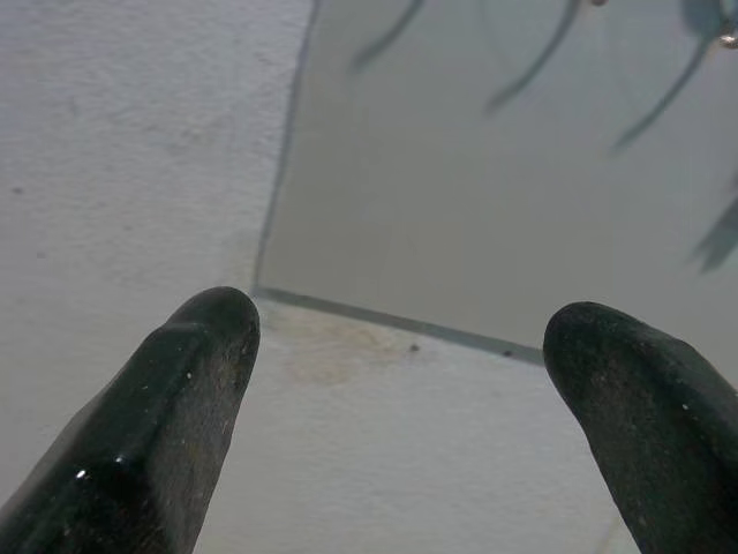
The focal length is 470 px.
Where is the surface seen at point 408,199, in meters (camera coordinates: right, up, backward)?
(0.016, 0.038, -0.232)

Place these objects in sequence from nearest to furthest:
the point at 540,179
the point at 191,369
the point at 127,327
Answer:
the point at 191,369, the point at 540,179, the point at 127,327

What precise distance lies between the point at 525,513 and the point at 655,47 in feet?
0.97

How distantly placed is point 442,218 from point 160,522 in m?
0.20

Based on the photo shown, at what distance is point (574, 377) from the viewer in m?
0.09

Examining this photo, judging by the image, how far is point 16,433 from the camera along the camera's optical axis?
0.29 m

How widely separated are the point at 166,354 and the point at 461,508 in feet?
1.02

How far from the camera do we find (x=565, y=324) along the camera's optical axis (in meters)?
0.10

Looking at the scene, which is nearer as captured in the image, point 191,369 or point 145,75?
point 191,369

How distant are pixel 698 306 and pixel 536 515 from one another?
0.18 meters

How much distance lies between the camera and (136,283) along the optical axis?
0.25 meters

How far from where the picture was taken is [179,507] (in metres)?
0.07

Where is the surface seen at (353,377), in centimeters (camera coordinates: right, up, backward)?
(-1.3, -6.0, -27.7)

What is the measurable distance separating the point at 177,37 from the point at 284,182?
0.08 m

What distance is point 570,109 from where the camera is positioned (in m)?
0.22

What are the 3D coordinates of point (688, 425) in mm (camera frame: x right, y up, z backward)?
(42, -20, -63)

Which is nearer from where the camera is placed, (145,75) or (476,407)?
(145,75)

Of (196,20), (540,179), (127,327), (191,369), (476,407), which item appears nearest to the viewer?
(191,369)

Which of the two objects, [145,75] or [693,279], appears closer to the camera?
[145,75]

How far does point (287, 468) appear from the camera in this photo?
0.30 meters

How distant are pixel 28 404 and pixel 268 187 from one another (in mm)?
203

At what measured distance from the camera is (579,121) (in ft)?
0.72

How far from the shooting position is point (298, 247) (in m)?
0.24
